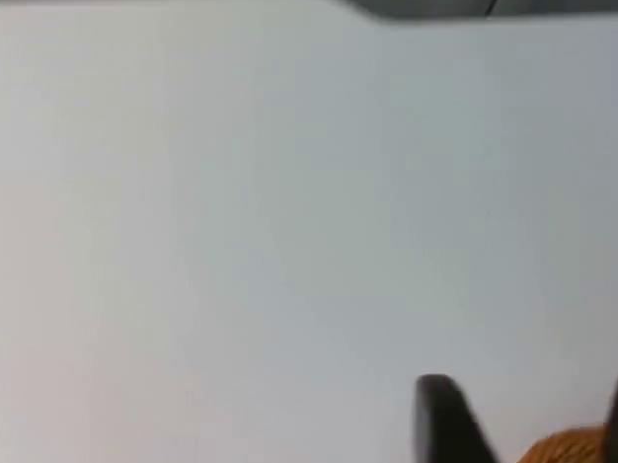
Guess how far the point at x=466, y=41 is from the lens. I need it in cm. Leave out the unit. 40.2
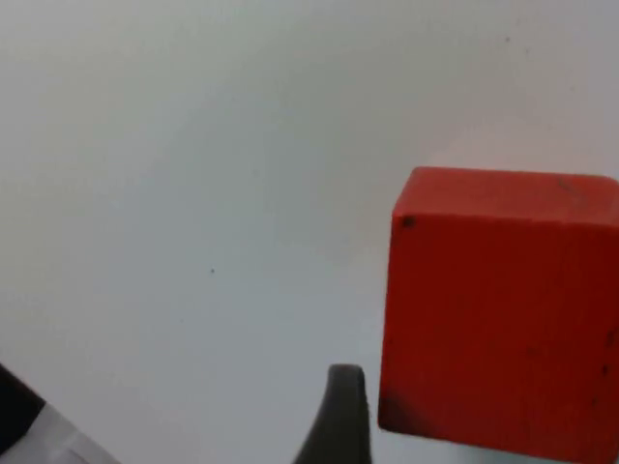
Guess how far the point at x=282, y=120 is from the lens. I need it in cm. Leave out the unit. 15.9
